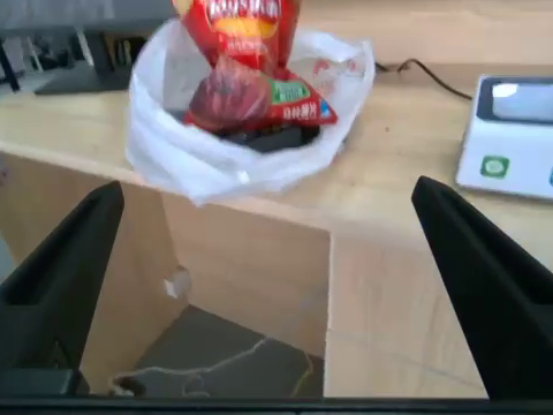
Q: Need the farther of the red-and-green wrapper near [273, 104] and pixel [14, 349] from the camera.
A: The red-and-green wrapper near [273, 104].
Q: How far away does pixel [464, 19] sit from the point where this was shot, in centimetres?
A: About 64 cm.
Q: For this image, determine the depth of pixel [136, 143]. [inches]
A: About 12 in.
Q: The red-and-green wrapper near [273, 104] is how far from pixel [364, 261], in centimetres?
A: About 16 cm.
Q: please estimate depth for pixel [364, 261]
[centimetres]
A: About 33 cm.
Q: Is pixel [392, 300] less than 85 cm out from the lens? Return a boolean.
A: True
